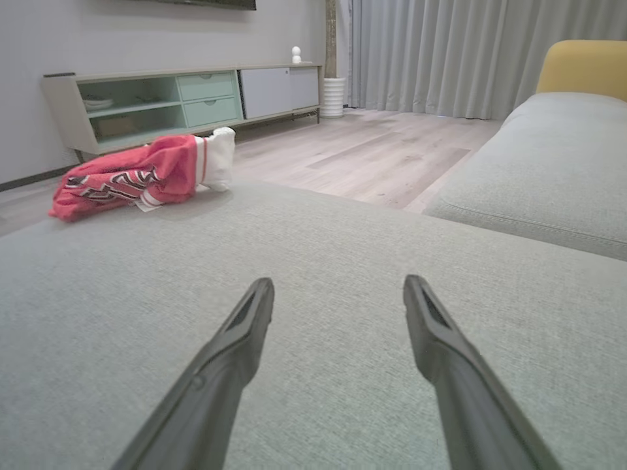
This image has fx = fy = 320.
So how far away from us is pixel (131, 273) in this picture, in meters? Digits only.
0.31
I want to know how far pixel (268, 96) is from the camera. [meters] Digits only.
2.55
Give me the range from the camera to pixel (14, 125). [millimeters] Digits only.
1746
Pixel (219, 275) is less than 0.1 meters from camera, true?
no
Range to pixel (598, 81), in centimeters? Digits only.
197
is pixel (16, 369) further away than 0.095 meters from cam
yes
